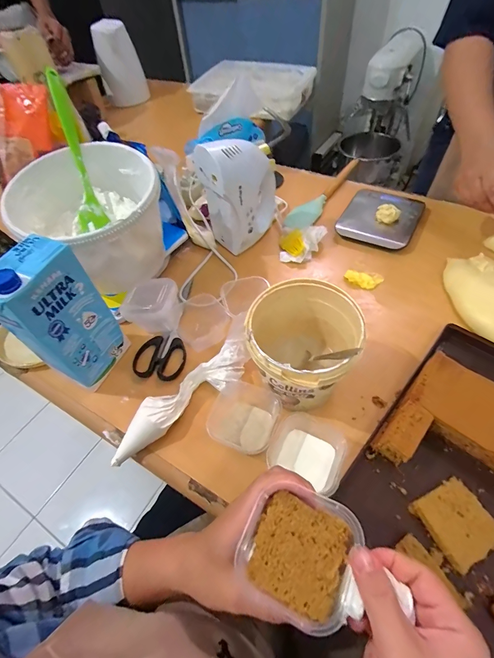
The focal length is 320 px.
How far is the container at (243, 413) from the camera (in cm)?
40.2
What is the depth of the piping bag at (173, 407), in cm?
42.0
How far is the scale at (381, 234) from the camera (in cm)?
63.2
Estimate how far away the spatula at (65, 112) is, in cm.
47.5
